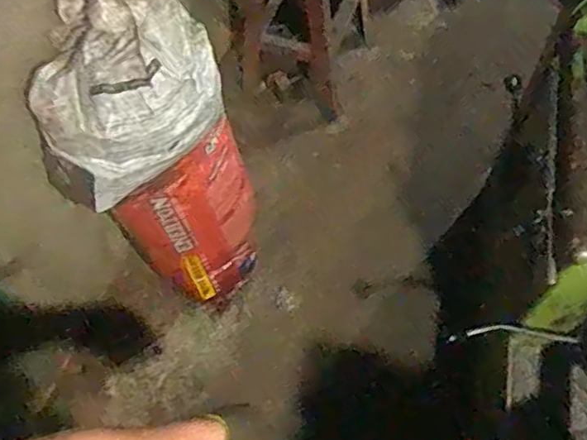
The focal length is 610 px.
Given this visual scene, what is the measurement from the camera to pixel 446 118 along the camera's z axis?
1939 mm

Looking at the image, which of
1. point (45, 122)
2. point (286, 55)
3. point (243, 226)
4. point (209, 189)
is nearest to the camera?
point (45, 122)

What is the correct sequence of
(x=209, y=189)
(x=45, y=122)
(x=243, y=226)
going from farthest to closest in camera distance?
(x=243, y=226), (x=209, y=189), (x=45, y=122)

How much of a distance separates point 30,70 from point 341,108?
1.108 meters

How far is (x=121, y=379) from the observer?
1.669m

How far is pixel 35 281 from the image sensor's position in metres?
1.475

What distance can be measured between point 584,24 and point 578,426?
76.0 cm

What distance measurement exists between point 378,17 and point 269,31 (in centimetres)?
37.6

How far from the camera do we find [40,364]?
5.322 feet

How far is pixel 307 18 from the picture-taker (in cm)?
201.6

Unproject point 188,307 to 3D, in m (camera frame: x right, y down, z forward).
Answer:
(-0.293, 0.242, 1.700)

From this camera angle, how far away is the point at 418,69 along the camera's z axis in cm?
199.0

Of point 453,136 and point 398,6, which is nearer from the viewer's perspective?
point 453,136

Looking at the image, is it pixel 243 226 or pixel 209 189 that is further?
pixel 243 226

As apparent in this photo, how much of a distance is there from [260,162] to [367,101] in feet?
1.365

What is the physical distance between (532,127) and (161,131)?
882 millimetres

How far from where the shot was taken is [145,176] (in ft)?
4.190

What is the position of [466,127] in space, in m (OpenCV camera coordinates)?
(0.549, -0.292, 1.910)

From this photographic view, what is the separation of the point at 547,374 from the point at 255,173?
1.189 meters

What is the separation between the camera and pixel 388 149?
2006 millimetres

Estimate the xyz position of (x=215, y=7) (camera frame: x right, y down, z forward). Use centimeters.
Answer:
(-23.9, -65.3, 186.5)

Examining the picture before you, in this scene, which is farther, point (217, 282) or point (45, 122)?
point (217, 282)

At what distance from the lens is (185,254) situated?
60.77 inches
